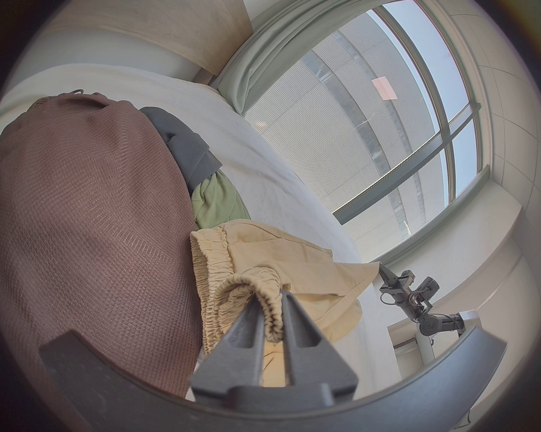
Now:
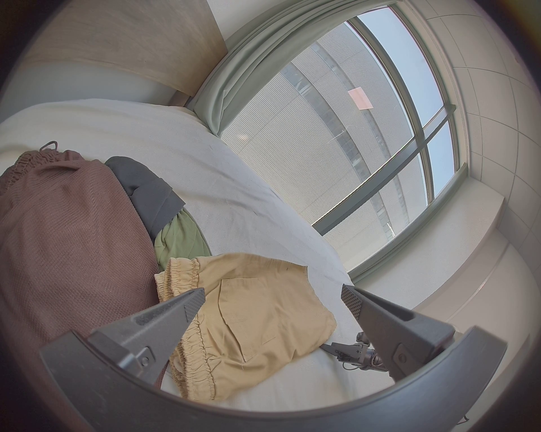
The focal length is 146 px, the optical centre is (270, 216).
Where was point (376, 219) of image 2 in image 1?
[393, 216]
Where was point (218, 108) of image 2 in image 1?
[243, 88]
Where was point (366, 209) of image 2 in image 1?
[384, 204]
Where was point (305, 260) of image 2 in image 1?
[330, 244]
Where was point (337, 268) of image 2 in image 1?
[356, 258]
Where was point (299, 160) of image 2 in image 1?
[321, 146]
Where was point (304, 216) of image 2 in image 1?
[325, 204]
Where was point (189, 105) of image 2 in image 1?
[213, 84]
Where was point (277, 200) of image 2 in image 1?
[298, 184]
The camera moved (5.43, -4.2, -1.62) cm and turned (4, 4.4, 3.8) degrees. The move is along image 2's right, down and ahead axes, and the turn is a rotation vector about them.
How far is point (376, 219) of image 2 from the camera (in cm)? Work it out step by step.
In image 1: (393, 216)
Lens distortion: too large to triangulate
Depth by eye: about 150.6 cm
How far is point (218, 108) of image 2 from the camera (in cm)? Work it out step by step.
In image 1: (243, 88)
Lens distortion: too large to triangulate
Depth by eye: about 75.6 cm
